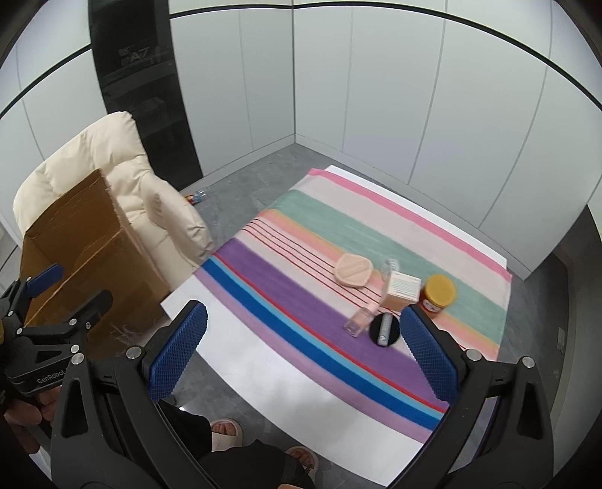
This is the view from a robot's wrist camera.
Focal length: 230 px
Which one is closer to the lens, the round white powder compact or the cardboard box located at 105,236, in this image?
the round white powder compact
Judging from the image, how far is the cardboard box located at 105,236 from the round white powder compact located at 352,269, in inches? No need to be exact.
24 inches
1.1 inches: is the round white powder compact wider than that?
yep
